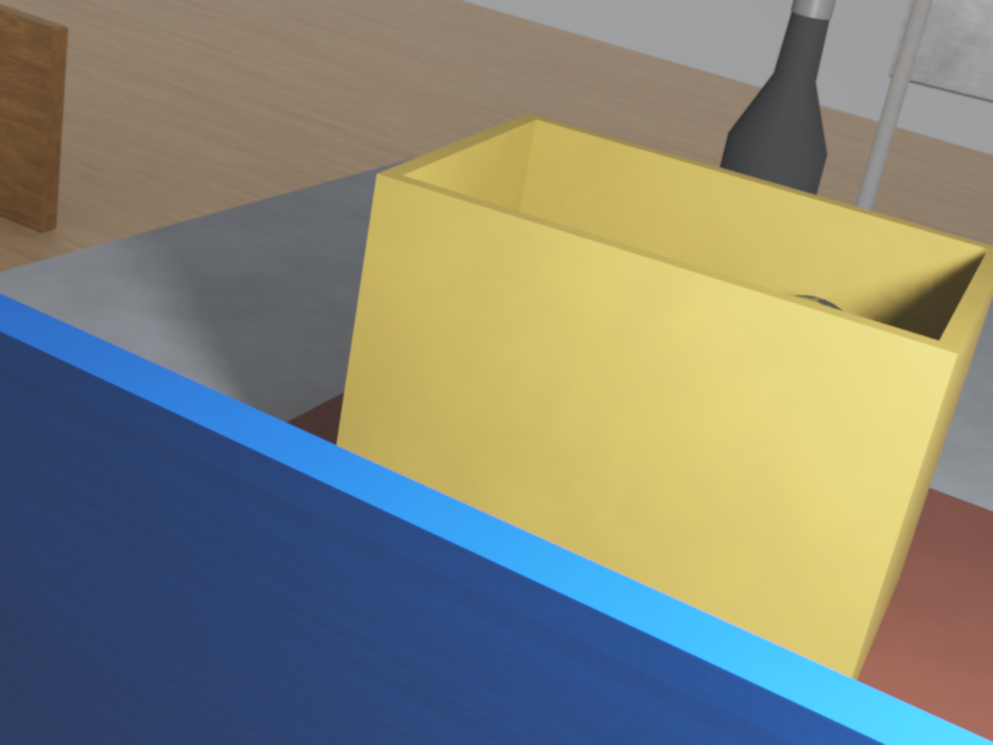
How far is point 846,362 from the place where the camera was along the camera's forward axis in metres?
0.702

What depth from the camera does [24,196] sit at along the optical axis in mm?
2985

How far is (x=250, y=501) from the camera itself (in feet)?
1.388

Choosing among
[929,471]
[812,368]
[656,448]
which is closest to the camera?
[812,368]

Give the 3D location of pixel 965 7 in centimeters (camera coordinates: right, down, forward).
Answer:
(71.9, -55.9, 231.2)

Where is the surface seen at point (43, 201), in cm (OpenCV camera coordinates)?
(-89.2, -33.6, 296.7)

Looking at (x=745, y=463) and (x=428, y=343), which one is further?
(x=428, y=343)

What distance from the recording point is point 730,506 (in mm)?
749

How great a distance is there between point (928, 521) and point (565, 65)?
443.6cm

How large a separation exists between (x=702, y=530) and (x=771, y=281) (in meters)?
0.206

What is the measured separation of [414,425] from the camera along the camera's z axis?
0.811 metres

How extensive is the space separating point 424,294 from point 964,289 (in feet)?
1.027

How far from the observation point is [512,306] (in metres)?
0.765

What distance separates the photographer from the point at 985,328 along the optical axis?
55.71 inches

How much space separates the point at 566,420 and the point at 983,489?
447 millimetres

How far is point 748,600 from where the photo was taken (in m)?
0.761

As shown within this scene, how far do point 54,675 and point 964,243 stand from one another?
57.2cm

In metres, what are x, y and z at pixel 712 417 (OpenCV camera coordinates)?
(0.106, 0.022, 0.738)

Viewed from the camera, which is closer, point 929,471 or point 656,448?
point 656,448

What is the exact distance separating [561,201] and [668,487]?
25.1 centimetres

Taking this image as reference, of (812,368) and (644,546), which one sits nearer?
(812,368)

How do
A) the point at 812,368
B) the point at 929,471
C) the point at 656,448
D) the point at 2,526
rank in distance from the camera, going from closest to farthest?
the point at 2,526 → the point at 812,368 → the point at 656,448 → the point at 929,471

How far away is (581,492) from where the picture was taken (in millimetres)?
782
